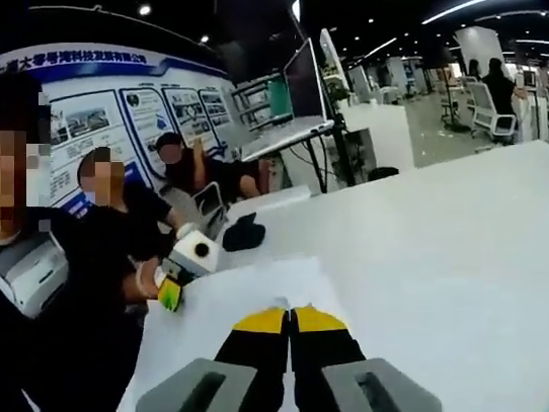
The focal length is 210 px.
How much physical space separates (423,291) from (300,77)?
26.07 inches

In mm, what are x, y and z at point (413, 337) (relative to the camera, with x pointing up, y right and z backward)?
(-130, 136, -148)

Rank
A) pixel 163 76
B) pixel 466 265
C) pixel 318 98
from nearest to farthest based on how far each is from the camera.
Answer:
pixel 466 265 → pixel 318 98 → pixel 163 76

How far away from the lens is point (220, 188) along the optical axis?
1796 millimetres

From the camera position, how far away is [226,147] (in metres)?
3.671

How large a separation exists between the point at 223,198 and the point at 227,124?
104.78 inches

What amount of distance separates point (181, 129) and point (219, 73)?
2686mm

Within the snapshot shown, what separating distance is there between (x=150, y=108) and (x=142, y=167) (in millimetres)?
754

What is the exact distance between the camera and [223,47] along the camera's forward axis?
116.5 cm

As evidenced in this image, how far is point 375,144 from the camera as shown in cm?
172.0

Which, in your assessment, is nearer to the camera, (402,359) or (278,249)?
(402,359)

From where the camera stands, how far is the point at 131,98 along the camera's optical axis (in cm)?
160.5

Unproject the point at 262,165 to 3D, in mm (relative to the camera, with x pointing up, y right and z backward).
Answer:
(417, -122, -2178)

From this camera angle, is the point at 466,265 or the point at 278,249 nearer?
the point at 466,265

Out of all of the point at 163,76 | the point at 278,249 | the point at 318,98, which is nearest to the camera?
the point at 278,249

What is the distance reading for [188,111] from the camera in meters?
2.686

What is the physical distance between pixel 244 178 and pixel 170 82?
2.010 meters

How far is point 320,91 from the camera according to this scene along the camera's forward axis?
18.98 inches

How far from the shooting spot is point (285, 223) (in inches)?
17.66

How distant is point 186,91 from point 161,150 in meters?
1.827

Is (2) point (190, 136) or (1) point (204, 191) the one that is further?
(2) point (190, 136)

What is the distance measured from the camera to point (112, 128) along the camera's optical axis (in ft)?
4.486

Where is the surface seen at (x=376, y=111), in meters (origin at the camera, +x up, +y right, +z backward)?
(0.851, 0.891, -1.620)
